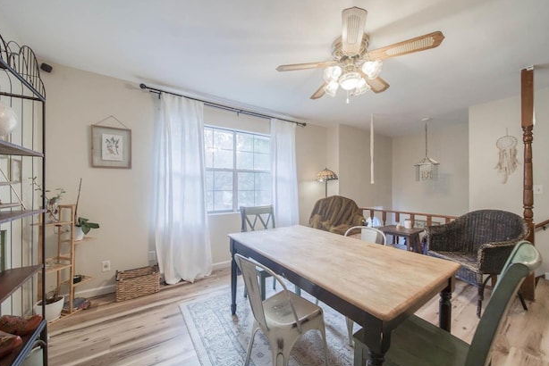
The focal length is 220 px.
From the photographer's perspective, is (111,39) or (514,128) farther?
(514,128)

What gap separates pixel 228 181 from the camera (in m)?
3.36

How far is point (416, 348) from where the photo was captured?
3.39 ft

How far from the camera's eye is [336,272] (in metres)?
1.20

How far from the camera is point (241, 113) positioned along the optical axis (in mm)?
3321

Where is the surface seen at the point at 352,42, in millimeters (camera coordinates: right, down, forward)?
(509, -912, 1407)

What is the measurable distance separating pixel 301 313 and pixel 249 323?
2.67ft

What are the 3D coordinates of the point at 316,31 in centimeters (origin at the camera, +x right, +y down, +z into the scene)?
(32, -117, 167)

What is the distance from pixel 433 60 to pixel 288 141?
7.07 ft

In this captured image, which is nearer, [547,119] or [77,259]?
[77,259]

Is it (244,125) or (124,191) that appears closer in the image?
(124,191)

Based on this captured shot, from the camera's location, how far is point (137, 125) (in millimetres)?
2576

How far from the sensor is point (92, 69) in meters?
2.29

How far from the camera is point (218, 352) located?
1.58m

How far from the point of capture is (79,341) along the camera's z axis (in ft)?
5.56

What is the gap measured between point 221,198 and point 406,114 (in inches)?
134

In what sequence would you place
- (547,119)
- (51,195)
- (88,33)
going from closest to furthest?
(88,33) → (51,195) → (547,119)

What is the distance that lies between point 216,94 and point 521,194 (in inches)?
164

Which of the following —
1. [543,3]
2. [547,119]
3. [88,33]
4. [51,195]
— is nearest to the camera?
[543,3]

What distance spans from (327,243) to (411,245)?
81.1 inches

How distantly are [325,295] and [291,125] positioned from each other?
123 inches

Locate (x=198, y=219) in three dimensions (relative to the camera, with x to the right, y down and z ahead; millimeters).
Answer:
(-991, 471, 2840)

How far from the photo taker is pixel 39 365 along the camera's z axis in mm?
1251
